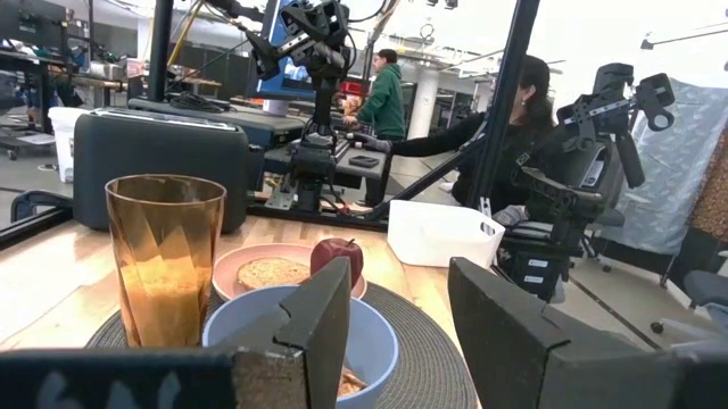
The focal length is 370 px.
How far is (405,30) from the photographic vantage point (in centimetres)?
427.6

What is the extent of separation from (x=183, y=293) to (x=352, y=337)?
154mm

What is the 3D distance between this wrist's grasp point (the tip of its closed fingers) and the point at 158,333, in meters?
0.285

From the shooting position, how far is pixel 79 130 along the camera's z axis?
50.6 cm

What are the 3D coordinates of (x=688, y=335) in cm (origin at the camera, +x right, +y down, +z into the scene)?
(206.5, 82.0, 234.4)

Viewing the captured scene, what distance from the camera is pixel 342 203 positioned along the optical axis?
0.855m

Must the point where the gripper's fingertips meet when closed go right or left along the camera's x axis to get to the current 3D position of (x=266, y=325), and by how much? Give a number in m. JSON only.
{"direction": "left", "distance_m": 0.028}

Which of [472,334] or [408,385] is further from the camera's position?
[408,385]

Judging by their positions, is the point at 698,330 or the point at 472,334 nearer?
the point at 472,334

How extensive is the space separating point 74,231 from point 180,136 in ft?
0.692

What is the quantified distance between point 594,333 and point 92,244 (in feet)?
2.039

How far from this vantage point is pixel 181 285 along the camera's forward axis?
0.997 ft

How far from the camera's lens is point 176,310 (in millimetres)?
309

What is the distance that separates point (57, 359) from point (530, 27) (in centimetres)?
81.7

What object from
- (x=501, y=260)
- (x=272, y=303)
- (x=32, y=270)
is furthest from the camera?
(x=501, y=260)

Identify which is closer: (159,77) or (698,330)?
(159,77)

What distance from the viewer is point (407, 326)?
0.454 m

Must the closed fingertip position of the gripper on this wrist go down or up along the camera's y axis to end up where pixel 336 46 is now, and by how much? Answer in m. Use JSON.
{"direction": "up", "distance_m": 0.316}

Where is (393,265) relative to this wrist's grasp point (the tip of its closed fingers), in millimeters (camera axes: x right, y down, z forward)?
(34, 78, 518)

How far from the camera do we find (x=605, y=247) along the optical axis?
3341mm

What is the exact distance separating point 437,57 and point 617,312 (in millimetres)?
3243

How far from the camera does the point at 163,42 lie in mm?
1124

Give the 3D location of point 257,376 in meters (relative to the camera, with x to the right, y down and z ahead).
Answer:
(-0.012, 0.019, 0.040)

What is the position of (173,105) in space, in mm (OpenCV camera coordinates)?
(-616, -329, 1164)

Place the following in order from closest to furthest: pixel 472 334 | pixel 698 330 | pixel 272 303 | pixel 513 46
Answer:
pixel 472 334, pixel 272 303, pixel 513 46, pixel 698 330

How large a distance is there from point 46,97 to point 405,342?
458.6cm

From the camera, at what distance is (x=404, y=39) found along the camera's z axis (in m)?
4.318
